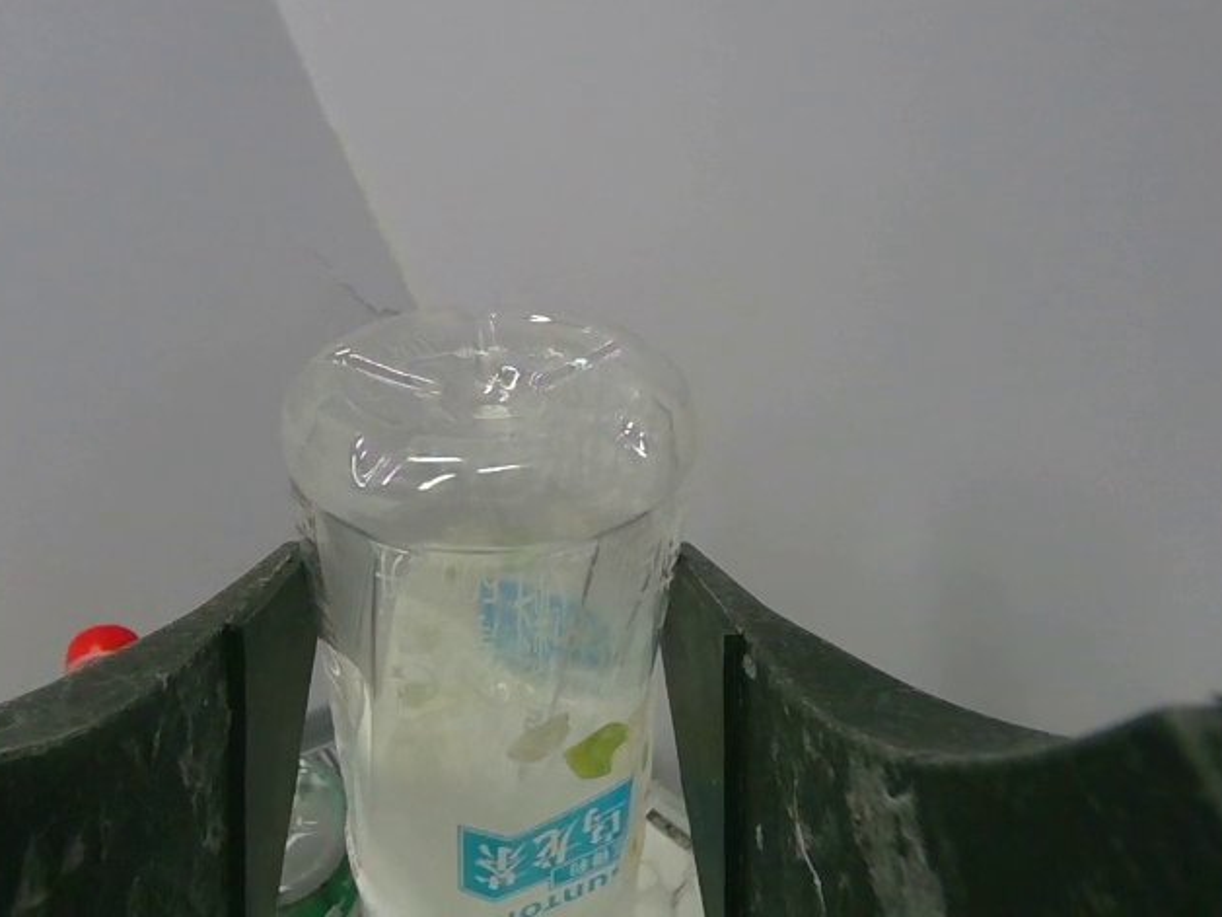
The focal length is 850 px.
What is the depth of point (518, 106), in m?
0.34
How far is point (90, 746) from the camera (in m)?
0.07
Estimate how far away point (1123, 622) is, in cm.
26.7
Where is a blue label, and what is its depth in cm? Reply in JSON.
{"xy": [563, 849], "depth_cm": 13.6}
